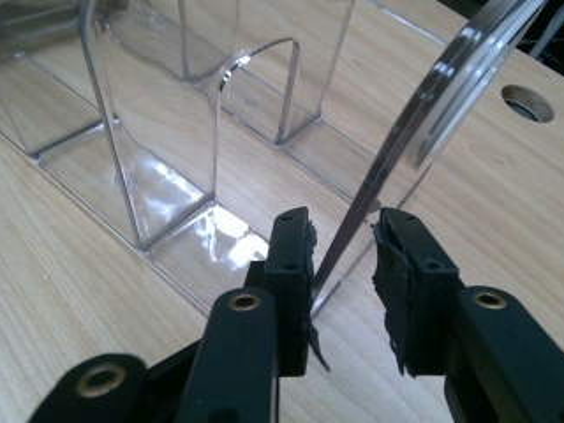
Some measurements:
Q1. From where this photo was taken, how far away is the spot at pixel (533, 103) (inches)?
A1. Maybe 12.6 in.

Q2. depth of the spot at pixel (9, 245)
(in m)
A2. Estimated at 0.177 m.

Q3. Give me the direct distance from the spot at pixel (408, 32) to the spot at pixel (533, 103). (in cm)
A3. 13.1 cm

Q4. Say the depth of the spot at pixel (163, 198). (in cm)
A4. Estimated at 20.4 cm.

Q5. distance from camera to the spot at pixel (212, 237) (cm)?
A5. About 19.5 cm.

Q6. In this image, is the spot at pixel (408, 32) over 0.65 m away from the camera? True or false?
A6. False

